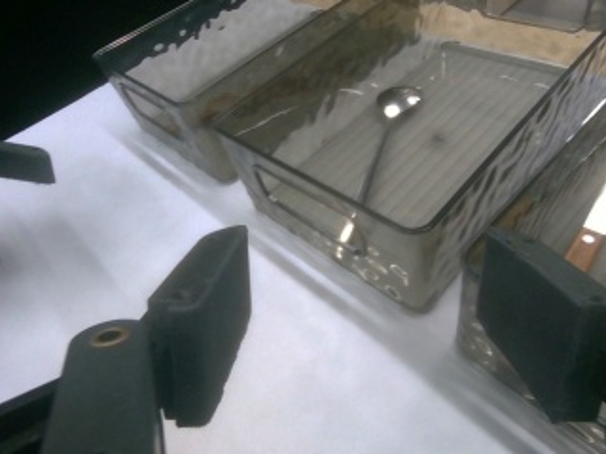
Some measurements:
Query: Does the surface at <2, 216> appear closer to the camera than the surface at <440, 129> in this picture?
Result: No
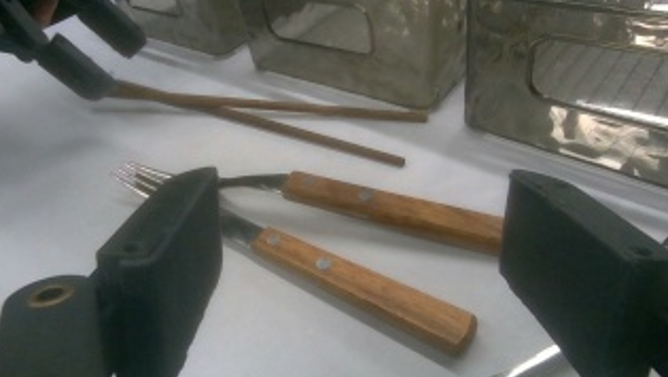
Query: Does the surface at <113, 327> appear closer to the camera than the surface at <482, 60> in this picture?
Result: Yes
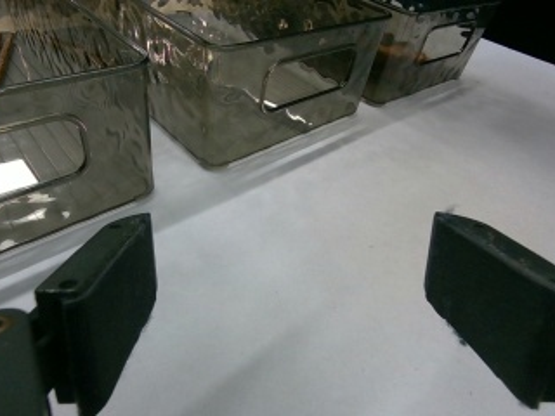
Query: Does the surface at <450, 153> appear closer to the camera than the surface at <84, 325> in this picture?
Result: No
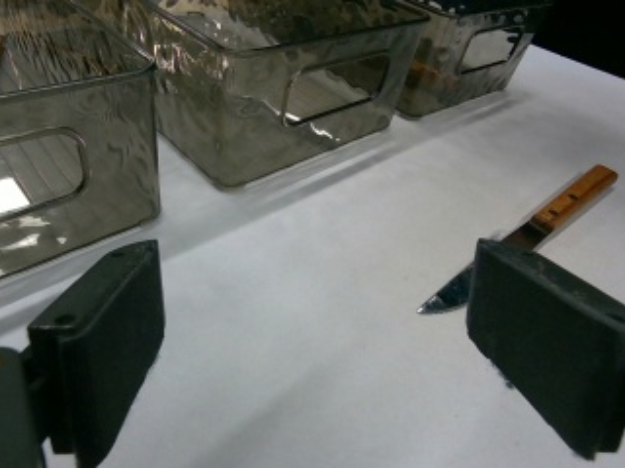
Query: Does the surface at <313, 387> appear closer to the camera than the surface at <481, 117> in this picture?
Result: Yes
